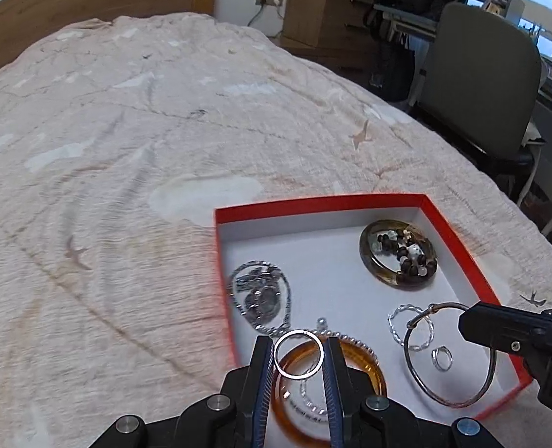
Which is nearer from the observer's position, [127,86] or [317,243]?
[317,243]

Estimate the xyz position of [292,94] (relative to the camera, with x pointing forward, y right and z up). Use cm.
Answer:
(53.0, 2.8, 24.7)

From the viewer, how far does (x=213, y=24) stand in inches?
36.31

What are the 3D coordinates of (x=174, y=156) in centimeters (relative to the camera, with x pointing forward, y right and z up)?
(34.1, -12.1, 8.4)

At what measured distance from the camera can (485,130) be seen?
0.741m

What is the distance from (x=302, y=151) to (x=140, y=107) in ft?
1.019

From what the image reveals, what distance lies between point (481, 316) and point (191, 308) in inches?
7.34

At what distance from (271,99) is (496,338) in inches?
19.37

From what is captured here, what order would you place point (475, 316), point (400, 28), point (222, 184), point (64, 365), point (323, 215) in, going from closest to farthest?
point (475, 316)
point (64, 365)
point (323, 215)
point (222, 184)
point (400, 28)

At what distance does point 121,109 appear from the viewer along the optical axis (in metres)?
0.456

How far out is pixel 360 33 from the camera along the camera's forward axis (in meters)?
1.382

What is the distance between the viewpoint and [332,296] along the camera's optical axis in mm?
227

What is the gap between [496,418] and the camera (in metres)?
0.145

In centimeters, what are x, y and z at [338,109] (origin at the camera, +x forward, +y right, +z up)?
(46.0, 9.7, 19.1)

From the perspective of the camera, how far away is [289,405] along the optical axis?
6.44 inches

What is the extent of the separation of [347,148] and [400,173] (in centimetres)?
8.0

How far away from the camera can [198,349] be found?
0.602 ft

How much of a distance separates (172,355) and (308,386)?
0.093 metres

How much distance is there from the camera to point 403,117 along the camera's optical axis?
0.459 meters

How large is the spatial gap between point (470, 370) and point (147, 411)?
9.54 inches

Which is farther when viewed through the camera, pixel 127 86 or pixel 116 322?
pixel 127 86

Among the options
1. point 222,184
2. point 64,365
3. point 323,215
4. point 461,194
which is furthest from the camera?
point 461,194

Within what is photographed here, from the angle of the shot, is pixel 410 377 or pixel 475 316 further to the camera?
pixel 410 377
